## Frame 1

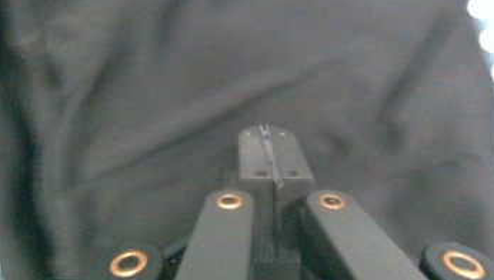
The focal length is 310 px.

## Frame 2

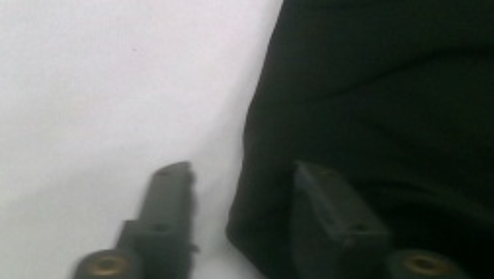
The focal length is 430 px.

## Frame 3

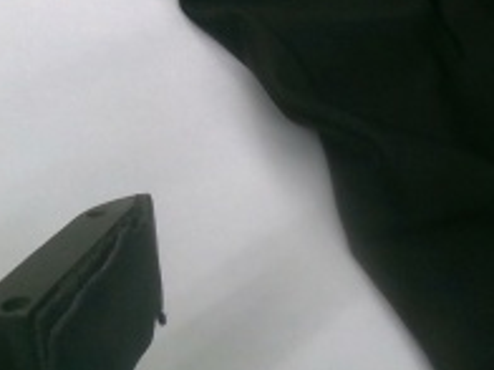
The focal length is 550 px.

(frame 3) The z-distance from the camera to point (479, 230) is 0.156 m.
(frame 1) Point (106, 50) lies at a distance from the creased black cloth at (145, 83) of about 0.019 m.
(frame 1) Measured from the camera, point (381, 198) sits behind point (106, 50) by 0.021 m.
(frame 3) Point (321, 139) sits 0.170 m from the camera.
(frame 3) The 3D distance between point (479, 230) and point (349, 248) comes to 0.041 m.
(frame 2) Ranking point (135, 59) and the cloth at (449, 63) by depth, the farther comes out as the cloth at (449, 63).
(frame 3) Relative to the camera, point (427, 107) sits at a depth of 0.180 m.
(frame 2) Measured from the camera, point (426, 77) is 0.166 m away.
